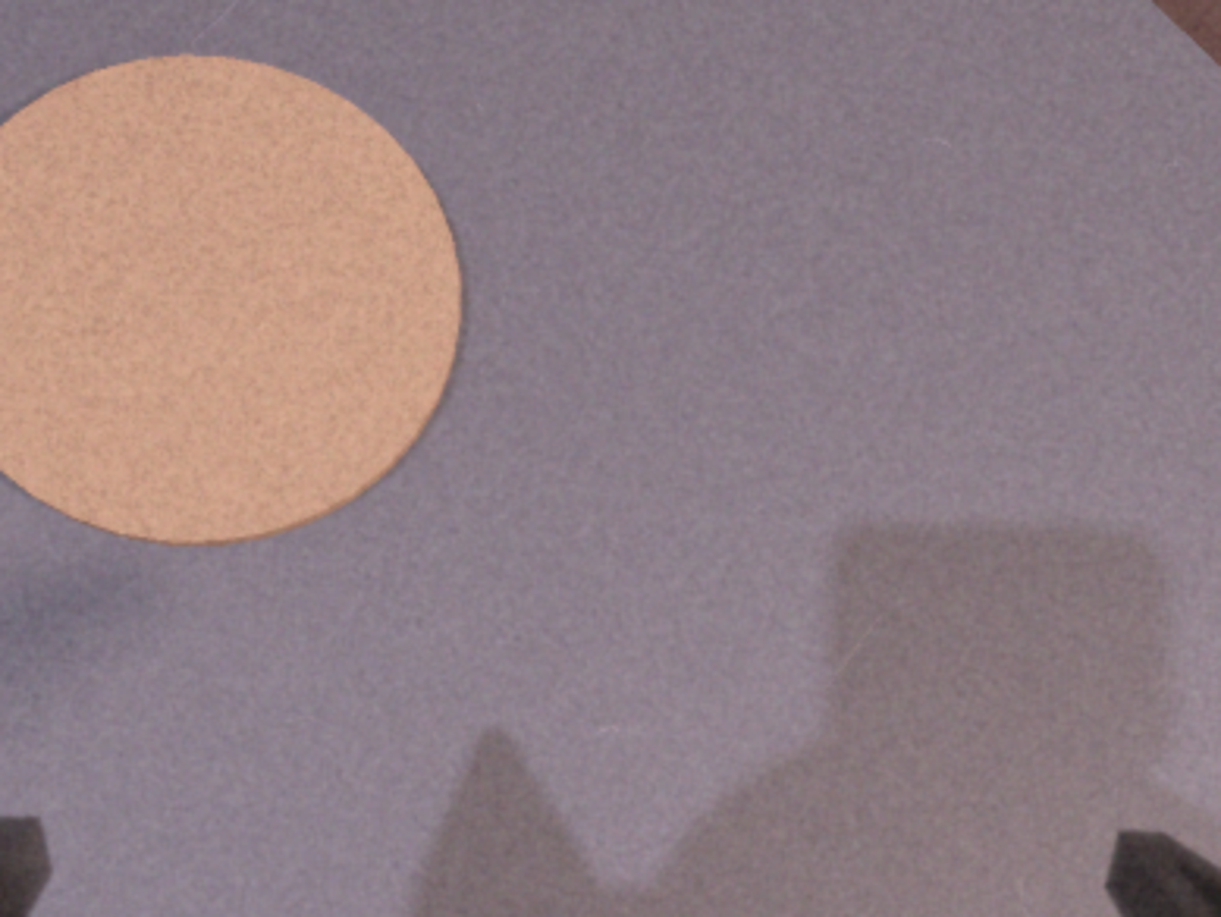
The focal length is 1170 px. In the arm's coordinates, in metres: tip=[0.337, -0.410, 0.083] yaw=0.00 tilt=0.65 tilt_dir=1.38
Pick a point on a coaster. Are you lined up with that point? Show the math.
Coaster: pixel (193, 299)
Spot straight below the gripper: (489, 834)
Gap right in the image ≈ -0.055 m
Gap up in the image ≈ 0.093 m
Image right, in the arm's axes = (cos(yaw), sin(yaw)) = (cos(0.00), sin(0.00)) = (1.000, 0.000)
Image up, in the arm's axes = (-sin(yaw), cos(yaw)) = (0.000, 1.000)
Move = gap right · image right + gap up · image up = -0.055 · (1.000, 0.000) + 0.093 · (0.000, 1.000) = (-0.055, 0.093) m
Goal = tip + move = (0.337, -0.410) + (-0.055, 0.093) = (0.282, -0.317) m
Distance to move = √((-0.055)² + 0.093²) = 0.108 m
Lined up (within 0.02 m)? 0.108 ≥ 0.02, so no
